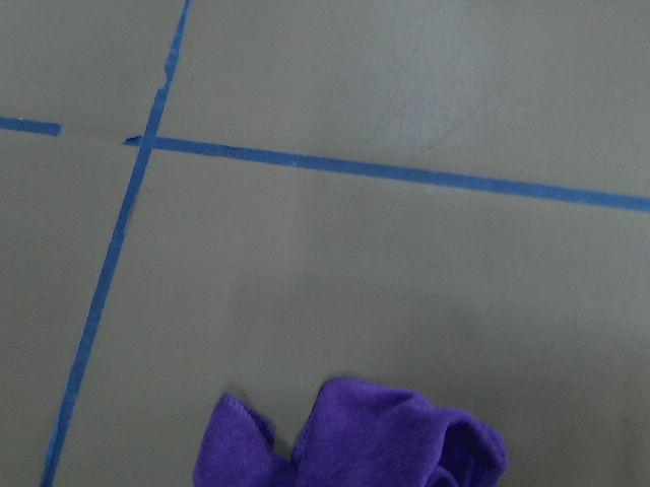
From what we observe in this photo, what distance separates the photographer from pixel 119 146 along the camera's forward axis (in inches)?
13.74

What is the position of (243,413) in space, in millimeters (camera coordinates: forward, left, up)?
(280, 49, -102)

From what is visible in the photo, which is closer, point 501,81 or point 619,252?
point 619,252

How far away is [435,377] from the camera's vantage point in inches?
11.43

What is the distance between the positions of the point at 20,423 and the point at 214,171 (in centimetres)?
20.9

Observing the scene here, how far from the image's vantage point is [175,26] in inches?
14.67

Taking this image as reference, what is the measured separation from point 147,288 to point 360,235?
5.85 inches

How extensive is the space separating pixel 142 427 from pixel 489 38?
36.1 cm

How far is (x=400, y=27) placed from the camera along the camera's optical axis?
1.166 ft

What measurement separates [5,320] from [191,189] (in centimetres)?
15.5

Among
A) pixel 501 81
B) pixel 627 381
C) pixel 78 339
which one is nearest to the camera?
pixel 627 381

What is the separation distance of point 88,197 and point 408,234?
0.757 ft

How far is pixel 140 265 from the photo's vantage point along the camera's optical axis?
32.4 cm

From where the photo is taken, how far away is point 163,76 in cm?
36.2

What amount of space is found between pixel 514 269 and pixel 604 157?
10.1 cm

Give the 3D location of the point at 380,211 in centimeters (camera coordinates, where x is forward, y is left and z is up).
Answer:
(32.0, -3.7, 2.1)

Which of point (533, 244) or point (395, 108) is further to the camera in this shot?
point (395, 108)

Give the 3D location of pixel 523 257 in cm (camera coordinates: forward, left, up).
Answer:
(30.4, -12.8, -1.0)

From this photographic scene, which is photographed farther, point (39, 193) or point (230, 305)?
point (39, 193)

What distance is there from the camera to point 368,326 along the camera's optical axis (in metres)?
0.30

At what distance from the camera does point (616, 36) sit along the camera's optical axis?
1.111 feet

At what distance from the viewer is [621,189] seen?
1.017 feet

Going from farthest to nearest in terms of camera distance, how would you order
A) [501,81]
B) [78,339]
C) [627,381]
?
[501,81] > [78,339] > [627,381]
